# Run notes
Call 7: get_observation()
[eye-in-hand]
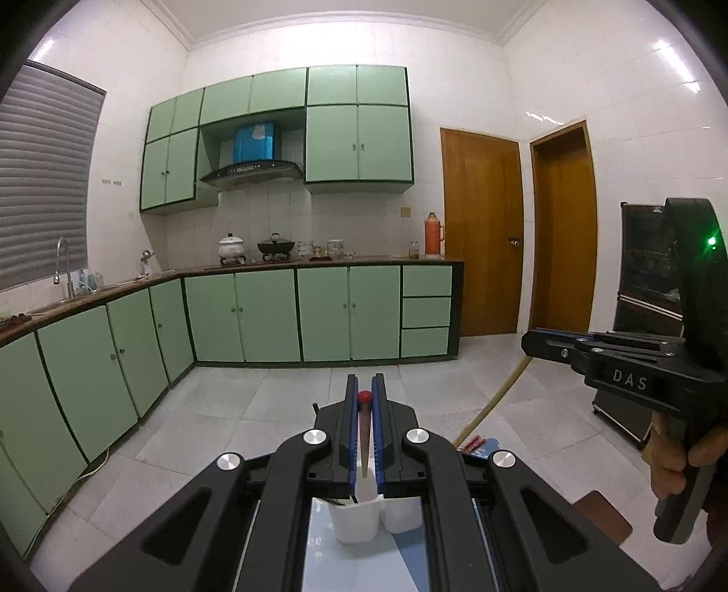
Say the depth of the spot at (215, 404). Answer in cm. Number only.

150

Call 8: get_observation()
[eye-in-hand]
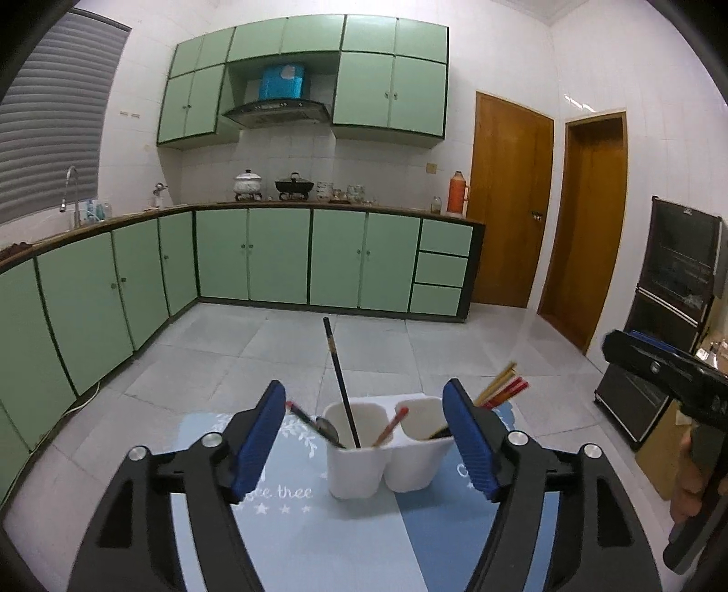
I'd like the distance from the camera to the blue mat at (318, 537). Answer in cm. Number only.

24

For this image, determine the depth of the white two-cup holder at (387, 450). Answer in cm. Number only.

26

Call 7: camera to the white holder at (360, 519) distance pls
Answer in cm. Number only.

29

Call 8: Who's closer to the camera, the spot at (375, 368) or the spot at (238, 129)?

spot at (375, 368)

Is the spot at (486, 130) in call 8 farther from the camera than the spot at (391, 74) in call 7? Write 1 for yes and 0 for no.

1

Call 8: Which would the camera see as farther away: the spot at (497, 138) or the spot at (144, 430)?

spot at (497, 138)

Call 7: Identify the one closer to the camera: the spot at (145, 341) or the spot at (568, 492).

spot at (568, 492)

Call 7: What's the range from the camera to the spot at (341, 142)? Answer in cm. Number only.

174

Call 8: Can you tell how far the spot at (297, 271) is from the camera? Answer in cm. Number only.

192

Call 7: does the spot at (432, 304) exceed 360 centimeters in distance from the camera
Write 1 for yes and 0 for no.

0

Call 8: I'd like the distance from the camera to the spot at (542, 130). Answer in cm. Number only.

187

